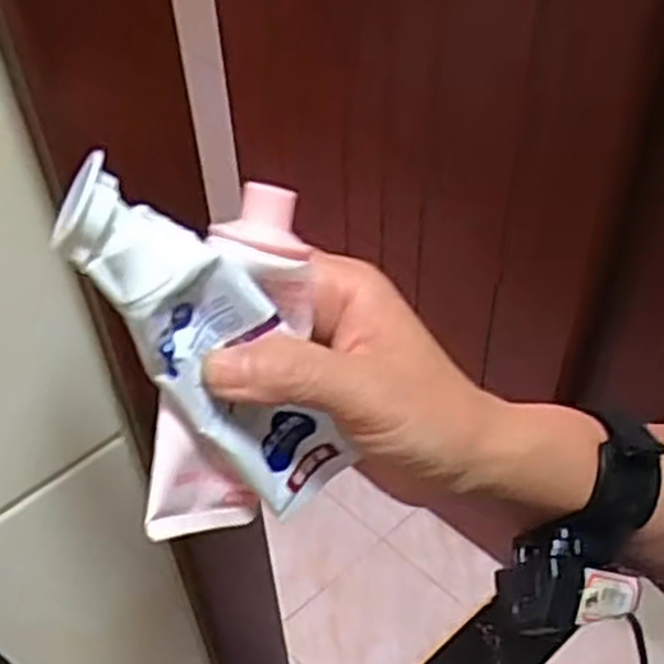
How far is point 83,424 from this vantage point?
0.39 meters

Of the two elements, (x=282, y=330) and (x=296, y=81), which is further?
(x=296, y=81)

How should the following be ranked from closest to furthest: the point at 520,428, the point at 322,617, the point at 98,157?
1. the point at 98,157
2. the point at 520,428
3. the point at 322,617

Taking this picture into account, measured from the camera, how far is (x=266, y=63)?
1582mm

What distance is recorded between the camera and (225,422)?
30.1cm

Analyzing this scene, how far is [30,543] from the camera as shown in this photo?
1.363 feet

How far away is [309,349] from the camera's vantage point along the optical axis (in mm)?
298

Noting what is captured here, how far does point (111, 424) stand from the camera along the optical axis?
1.305 ft

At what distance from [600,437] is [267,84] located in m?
1.36

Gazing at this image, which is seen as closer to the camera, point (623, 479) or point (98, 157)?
point (98, 157)

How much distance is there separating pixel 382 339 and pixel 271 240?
5.4cm

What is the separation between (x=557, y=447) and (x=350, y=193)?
5.306 feet

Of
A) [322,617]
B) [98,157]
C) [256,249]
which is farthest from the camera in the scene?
[322,617]

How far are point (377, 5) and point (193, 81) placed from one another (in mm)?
584

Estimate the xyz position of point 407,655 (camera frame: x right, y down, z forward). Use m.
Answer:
(0.142, 0.600, 1.557)

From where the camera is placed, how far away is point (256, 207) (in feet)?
1.00

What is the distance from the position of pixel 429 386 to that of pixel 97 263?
4.75 inches

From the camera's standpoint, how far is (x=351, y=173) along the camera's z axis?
1875 mm

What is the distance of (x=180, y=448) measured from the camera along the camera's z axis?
0.30 m

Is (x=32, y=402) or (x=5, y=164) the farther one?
(x=32, y=402)

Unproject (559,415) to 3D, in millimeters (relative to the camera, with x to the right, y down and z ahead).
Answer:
(97, 36, 369)

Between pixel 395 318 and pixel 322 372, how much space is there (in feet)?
0.15

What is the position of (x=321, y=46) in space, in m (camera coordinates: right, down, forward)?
(-0.013, -0.439, 1.526)
